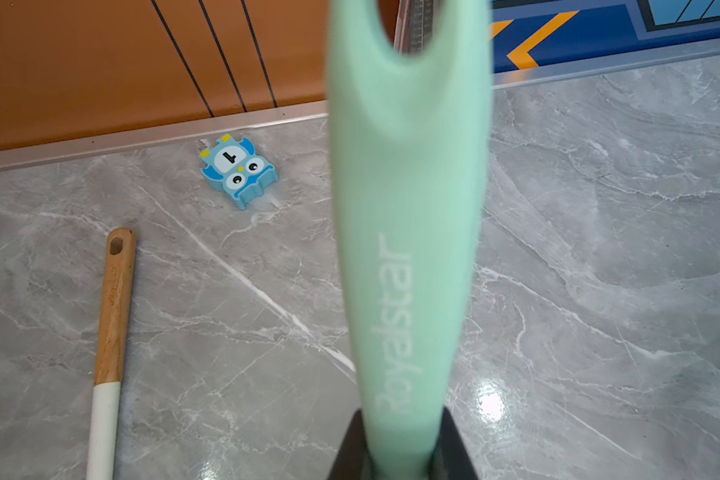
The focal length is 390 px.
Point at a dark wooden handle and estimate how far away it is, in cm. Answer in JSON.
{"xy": [120, 242], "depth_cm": 34.8}
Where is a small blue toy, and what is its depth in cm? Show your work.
Location: (241, 173)
Edges: (215, 146), (260, 195)
Size in pixels = sqrt((260 - 215)^2 + (195 - 146)^2) = 67 px
Real size: about 6.6 cm
Depth = focal length * real size / size in pixels = 390 * 6.6 / 67 = 38.4 cm
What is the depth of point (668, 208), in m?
0.40
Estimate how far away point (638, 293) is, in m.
0.36
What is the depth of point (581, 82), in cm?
48.2
